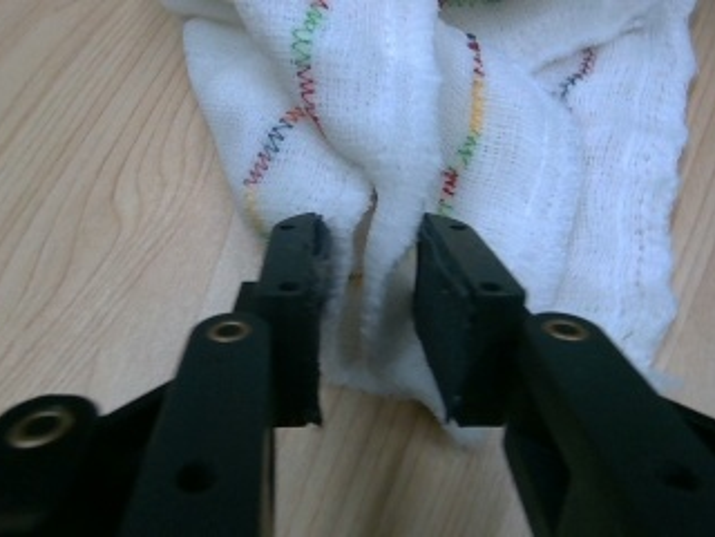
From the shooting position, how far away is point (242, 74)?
0.423ft

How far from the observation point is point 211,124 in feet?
0.435

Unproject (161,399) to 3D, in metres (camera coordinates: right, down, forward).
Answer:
(-0.028, 0.019, 0.069)

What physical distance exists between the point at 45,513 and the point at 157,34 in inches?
6.46

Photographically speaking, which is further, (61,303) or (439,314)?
(61,303)

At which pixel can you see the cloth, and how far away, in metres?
[421,144], 0.098 metres

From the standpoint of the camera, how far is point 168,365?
120 mm

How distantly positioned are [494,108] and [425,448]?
7.8 cm

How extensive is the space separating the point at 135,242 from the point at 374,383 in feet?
0.261

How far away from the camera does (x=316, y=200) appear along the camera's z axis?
0.107 meters

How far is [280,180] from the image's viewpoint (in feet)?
0.365

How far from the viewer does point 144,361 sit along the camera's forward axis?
0.121 metres

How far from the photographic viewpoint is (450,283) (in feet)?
0.267

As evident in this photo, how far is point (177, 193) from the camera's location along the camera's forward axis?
0.140 meters

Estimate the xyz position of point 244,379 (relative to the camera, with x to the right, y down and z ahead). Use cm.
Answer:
(-1.5, 1.5, 6.3)

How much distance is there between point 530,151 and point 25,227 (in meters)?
0.141

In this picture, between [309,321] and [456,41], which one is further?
[456,41]

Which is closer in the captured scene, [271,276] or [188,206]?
[271,276]
